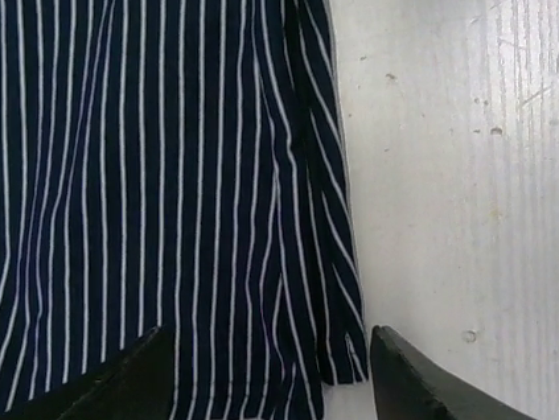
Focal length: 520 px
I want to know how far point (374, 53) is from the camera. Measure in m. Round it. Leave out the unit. 0.16
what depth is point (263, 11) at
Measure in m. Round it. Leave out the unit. 0.16
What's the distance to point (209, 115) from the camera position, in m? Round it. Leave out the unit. 0.17
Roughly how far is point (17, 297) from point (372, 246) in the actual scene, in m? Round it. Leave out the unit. 0.13
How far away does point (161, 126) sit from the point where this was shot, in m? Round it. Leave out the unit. 0.17
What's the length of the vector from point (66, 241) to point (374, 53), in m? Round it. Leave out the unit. 0.12
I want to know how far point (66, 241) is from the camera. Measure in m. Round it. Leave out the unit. 0.18
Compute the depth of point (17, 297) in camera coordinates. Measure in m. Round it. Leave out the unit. 0.19
